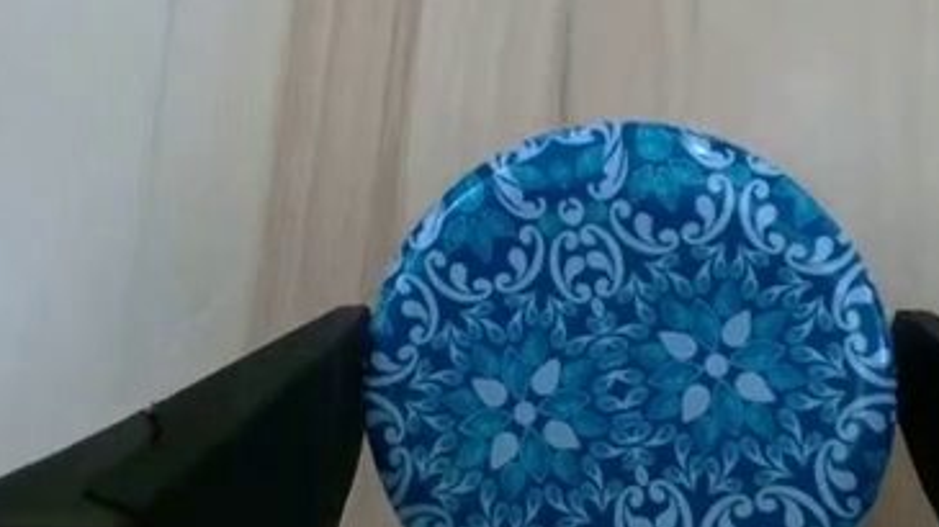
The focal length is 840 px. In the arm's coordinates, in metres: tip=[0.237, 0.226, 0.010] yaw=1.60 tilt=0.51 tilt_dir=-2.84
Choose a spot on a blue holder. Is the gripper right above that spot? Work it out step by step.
Blue holder: at (631, 392)
Where the gripper would land: (644, 348)
Error right in the image: about 0.000 m
Error up in the image: about -0.003 m
Image right, in the arm's axes = (cos(yaw), sin(yaw)) = (cos(1.60), sin(1.60)) = (-0.029, 1.000)
Image up, in the arm's axes = (-sin(yaw), cos(yaw)) = (-1.000, -0.029)
Move = error right * image right + error up * image up = 0.000 * (-0.029, 1.000) + (-0.003) * (-1.000, -0.029) = (0.003, 0.000) m
Target = tip + move = (0.237, 0.226) + (0.003, 0.000) = (0.240, 0.226) m
Distance to move = sqrt(0.003^2 + 0.000^2) = 0.003 m
Lined up (within 0.02 m)? 0.003 < 0.02, so yes
